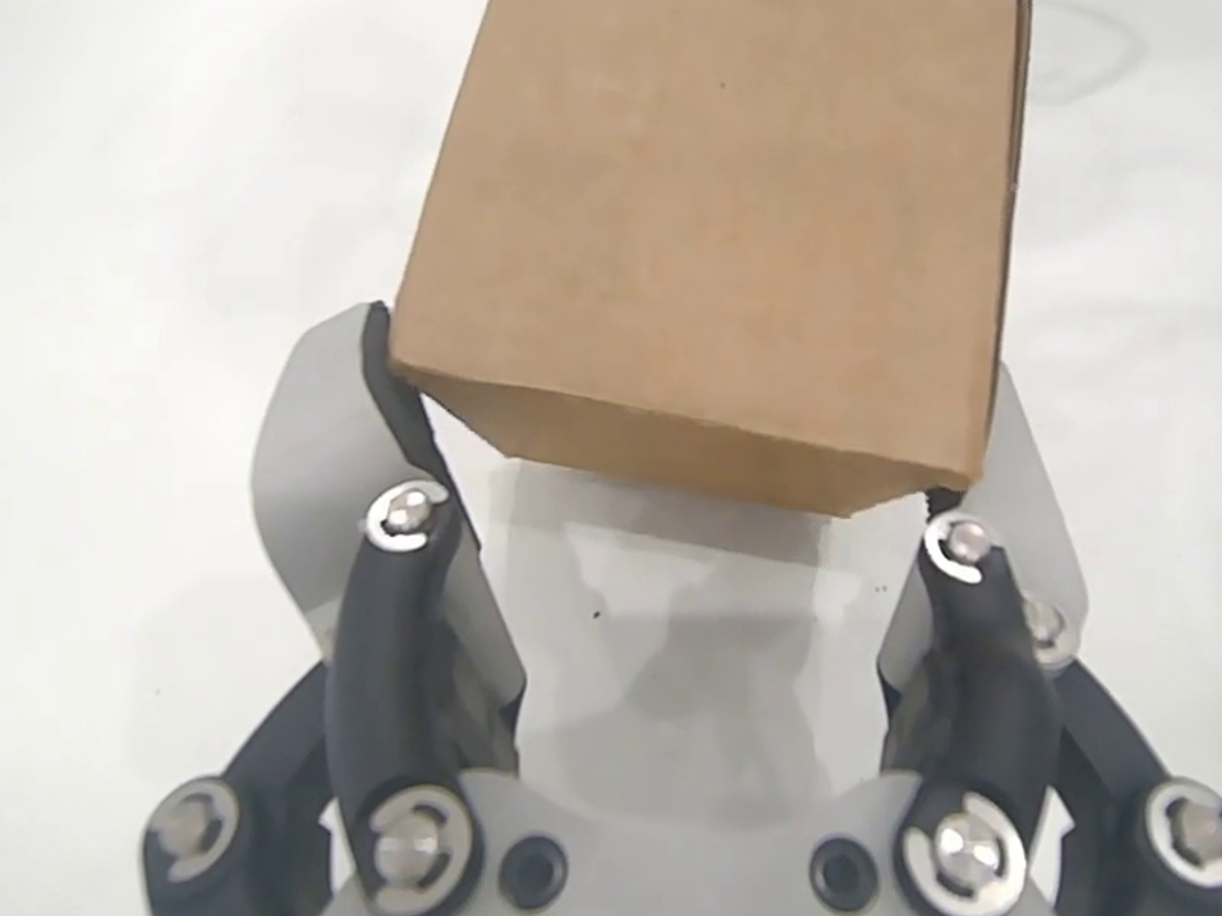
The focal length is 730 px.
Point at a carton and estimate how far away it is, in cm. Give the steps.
Location: (711, 233)
Opposite edges: (469, 60), (1015, 172)
Size in pixels = √((1015 − 469)² + (172 − 60)²) = 557 px
Actual size ≈ 8.1 cm
Distance = focal length × actual size / size in pixels = 730 × 8.1 / 557 = 10.6 cm
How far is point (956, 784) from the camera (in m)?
0.064
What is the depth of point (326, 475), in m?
0.085
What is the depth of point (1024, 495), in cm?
9.4
